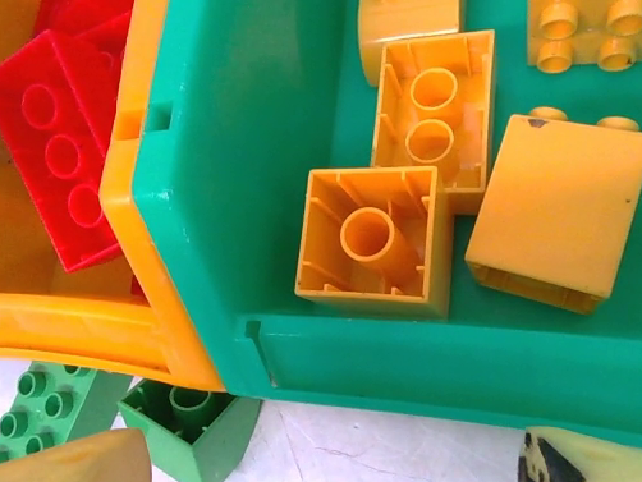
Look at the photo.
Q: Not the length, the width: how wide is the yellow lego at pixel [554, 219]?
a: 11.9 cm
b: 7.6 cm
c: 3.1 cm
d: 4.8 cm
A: c: 3.1 cm
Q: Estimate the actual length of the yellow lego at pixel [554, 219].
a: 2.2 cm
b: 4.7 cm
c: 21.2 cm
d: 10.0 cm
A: b: 4.7 cm
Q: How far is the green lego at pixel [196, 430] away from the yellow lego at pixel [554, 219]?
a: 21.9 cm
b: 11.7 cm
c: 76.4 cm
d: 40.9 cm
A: b: 11.7 cm
